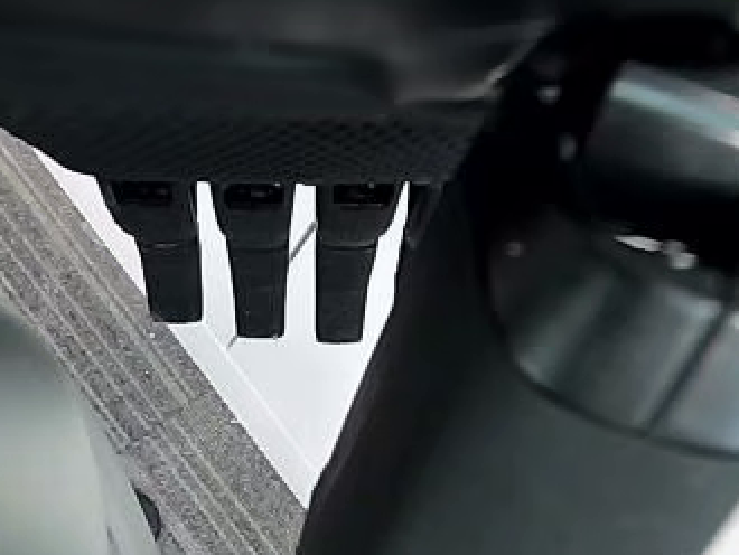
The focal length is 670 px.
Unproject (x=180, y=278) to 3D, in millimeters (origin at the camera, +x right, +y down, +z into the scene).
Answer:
(-41, 0, 143)

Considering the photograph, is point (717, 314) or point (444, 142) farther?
point (444, 142)

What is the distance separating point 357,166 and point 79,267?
1.971 ft

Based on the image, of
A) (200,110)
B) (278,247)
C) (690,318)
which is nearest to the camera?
(690,318)

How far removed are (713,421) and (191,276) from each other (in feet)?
0.384

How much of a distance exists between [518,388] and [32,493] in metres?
0.061

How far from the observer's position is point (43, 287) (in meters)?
0.595

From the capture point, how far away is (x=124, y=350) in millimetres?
601

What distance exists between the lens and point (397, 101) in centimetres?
6.0

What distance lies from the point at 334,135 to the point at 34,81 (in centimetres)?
2.8

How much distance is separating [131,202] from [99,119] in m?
0.048

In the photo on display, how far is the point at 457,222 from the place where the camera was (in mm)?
47

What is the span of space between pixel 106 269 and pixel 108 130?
59.8 cm

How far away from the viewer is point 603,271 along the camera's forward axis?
41 millimetres

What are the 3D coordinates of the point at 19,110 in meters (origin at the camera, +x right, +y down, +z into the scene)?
(-0.033, -0.016, 0.063)

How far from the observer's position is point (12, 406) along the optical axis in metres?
0.078

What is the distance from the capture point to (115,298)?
616 mm

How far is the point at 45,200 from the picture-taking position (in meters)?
0.625

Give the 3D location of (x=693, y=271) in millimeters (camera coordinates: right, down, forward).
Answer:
(18, 0, 40)

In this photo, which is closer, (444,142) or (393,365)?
(393,365)

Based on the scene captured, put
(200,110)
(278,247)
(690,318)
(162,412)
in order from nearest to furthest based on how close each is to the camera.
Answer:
(690,318), (200,110), (278,247), (162,412)

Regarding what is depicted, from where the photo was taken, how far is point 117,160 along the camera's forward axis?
0.249ft

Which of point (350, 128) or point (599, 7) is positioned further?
point (350, 128)
